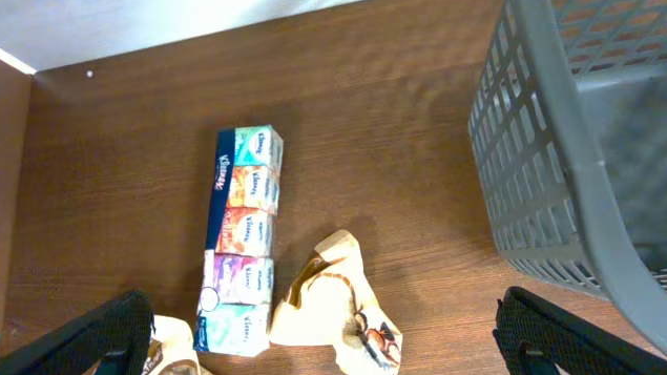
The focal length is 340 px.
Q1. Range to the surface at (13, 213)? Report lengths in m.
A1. 0.519m

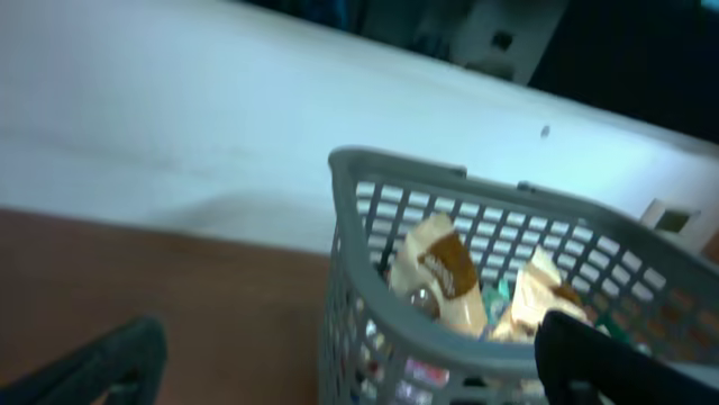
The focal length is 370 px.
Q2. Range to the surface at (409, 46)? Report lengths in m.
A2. 0.597m

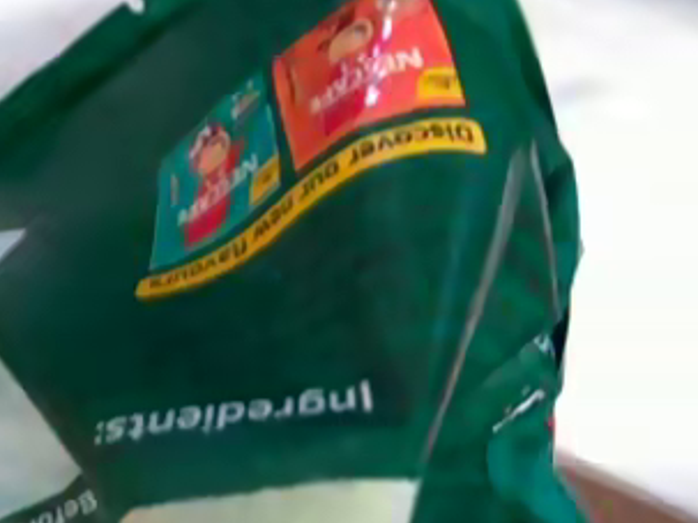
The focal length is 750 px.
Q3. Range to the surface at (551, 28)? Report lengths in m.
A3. 0.409m

